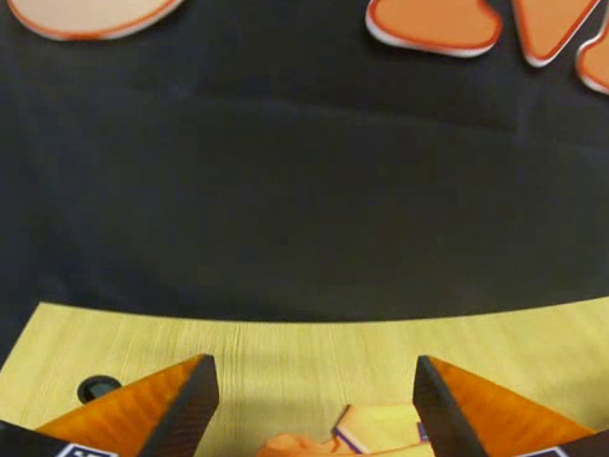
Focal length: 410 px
Query: Depth reading at pixel (486, 28)?
[a] 593 mm
[b] 289 mm
Result: b
Query: Quick one: pixel (197, 16) or pixel (232, 171), which is farther out from the camera?
[a] pixel (232, 171)
[b] pixel (197, 16)
Result: a
Query: Distance from pixel (370, 424) to pixel (76, 66)?
[a] 502 mm
[b] 332 mm
Result: a
Query: From the camera's point of view, which is nearer: pixel (222, 420) or pixel (123, 255)?
[a] pixel (222, 420)
[b] pixel (123, 255)
Result: a
Query: What's the z-distance of pixel (370, 424) from the camera?
[a] 378 mm
[b] 1143 mm
[c] 657 mm
[d] 1988 mm
Result: a
Query: Where along the depth axis is pixel (76, 66), counting from the camera?
[a] 300 mm
[b] 157 mm
Result: a
